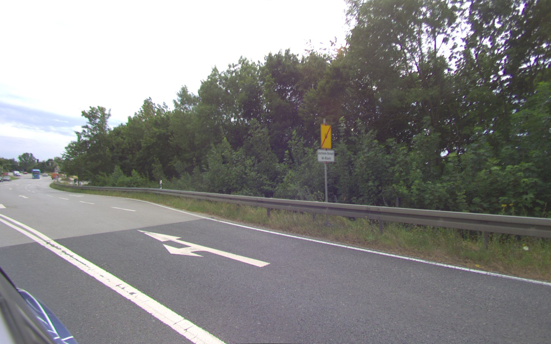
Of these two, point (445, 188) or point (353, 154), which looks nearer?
point (445, 188)

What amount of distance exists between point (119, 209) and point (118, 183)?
1823 cm

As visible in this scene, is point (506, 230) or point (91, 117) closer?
point (506, 230)

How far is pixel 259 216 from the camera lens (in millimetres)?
9647

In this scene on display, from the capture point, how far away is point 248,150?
1865 centimetres

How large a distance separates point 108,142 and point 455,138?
46.7m

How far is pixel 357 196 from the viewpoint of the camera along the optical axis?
9.82 metres

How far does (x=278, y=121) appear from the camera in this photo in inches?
859

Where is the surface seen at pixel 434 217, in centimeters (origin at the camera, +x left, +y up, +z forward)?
(-320, -89, 562)

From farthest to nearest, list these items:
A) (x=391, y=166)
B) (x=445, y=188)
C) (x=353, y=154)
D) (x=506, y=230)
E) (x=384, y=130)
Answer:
(x=384, y=130)
(x=353, y=154)
(x=391, y=166)
(x=445, y=188)
(x=506, y=230)

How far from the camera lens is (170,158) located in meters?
34.7

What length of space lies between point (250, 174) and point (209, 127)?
10796mm

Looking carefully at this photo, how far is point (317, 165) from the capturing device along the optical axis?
33.4ft

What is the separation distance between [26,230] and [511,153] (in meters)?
12.9

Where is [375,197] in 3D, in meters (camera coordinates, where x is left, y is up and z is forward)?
(-3.23, -0.78, 8.86)

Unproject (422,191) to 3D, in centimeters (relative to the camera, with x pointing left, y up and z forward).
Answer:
(-405, -53, 765)

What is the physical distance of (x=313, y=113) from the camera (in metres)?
16.5

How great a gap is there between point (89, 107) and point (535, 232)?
43500 mm

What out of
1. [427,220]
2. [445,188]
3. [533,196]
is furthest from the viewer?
[445,188]

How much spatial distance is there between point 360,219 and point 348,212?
4.08ft

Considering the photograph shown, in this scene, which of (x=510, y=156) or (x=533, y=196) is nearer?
(x=533, y=196)

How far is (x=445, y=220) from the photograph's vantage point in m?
5.43

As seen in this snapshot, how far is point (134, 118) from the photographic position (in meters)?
41.8
